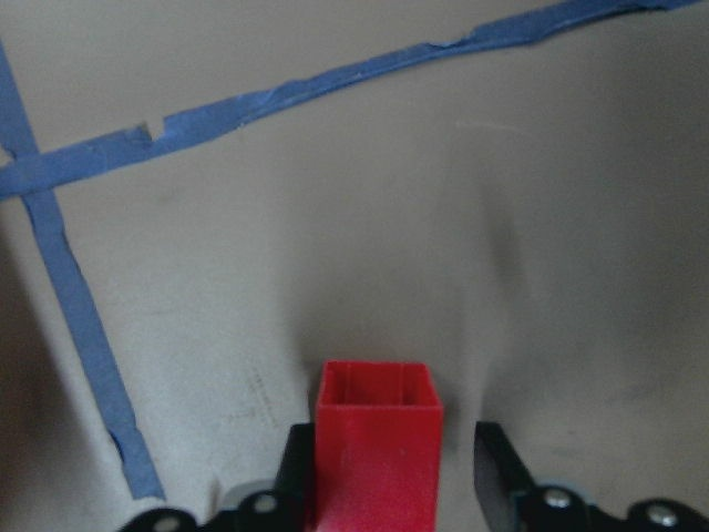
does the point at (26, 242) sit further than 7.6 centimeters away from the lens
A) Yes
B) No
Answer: A
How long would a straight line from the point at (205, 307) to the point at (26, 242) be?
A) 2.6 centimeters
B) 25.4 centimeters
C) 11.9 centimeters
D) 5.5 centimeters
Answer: D
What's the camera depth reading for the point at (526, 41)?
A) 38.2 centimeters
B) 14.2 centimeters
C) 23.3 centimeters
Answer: B
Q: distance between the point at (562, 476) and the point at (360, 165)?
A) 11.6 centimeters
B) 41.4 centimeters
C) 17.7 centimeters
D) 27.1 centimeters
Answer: A
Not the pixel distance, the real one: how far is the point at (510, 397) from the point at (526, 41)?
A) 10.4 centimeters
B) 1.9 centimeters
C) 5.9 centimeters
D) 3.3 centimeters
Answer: A
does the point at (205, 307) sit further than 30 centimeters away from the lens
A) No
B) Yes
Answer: A
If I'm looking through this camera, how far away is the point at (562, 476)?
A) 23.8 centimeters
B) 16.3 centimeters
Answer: B
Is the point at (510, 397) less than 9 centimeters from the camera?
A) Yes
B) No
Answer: B
